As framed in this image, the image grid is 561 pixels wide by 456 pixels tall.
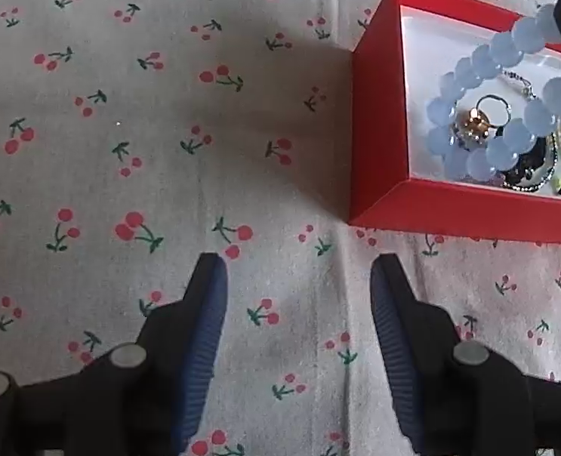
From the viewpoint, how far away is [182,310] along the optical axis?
102 mm

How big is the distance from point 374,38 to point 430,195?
0.081m

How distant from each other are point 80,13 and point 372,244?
0.566ft

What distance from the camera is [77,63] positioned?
18.2 cm

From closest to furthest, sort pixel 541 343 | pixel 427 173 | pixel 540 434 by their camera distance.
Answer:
pixel 540 434, pixel 427 173, pixel 541 343

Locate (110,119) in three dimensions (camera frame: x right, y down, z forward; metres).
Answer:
(-0.070, -0.043, 0.178)

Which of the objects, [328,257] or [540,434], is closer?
[540,434]

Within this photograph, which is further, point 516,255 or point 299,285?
point 516,255

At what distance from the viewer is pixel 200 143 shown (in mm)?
184

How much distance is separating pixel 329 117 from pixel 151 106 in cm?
7.8

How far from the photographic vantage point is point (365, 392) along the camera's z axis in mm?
173

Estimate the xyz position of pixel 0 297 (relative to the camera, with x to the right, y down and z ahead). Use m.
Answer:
(-0.105, 0.030, 0.153)

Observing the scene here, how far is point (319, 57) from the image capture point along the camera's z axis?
209 millimetres

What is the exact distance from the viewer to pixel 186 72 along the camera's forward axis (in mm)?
191

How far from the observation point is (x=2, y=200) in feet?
0.527

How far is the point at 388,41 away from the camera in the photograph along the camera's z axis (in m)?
0.170

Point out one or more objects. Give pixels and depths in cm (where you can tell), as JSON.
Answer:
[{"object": "pale blue bead bracelet", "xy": [497, 99]}, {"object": "red box", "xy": [380, 99], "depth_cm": 17.4}]

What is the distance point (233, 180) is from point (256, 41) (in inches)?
2.77
